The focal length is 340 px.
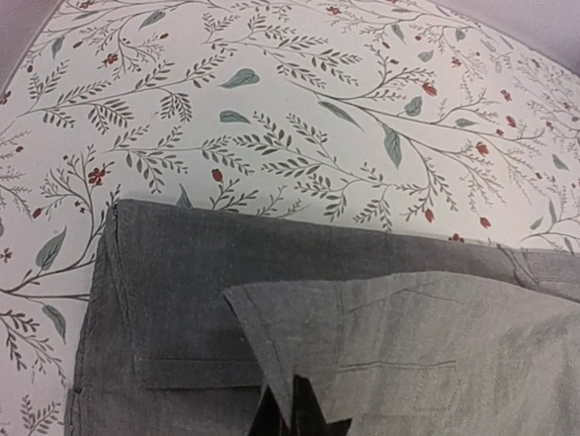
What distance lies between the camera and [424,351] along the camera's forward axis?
0.607ft

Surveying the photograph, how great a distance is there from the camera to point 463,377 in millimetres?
186

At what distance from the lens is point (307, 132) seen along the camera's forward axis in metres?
0.241

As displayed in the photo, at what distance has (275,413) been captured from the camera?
0.072 m

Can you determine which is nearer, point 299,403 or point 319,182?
point 299,403

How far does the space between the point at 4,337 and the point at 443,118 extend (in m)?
0.384

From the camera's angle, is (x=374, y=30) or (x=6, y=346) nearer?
(x=6, y=346)

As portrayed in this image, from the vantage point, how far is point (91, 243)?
0.189 meters

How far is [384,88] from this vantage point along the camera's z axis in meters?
0.272

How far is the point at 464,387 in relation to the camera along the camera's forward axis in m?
0.185

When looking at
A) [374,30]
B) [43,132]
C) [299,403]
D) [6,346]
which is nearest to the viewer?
[299,403]

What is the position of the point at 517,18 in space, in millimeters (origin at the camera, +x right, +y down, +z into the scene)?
(337, -296, 360)

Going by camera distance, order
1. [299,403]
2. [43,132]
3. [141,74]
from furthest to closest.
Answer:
[141,74]
[43,132]
[299,403]

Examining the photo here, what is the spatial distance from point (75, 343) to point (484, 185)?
12.94 inches

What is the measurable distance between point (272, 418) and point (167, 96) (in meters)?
0.232

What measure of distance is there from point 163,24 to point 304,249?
0.239 m

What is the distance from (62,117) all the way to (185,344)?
0.194 m

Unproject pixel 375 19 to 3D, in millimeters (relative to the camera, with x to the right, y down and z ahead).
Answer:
(92, -211, 308)

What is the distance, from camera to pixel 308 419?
69 millimetres

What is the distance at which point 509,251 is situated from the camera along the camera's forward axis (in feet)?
0.743

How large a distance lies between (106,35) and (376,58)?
253 millimetres

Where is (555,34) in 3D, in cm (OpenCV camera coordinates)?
(41.9, -29.0, 36.1)

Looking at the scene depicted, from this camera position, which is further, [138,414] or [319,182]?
[319,182]
